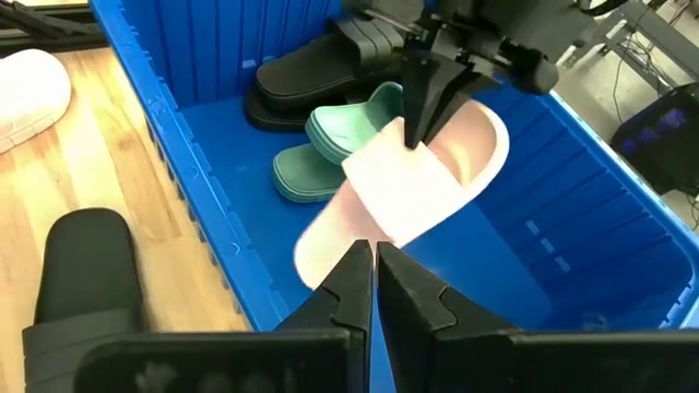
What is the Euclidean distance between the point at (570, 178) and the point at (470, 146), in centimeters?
21.5
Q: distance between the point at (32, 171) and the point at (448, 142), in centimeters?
45.9
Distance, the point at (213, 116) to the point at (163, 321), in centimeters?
28.2
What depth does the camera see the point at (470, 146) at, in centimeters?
29.8
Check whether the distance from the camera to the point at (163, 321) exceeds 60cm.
no
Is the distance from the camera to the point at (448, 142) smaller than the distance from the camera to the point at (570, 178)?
yes
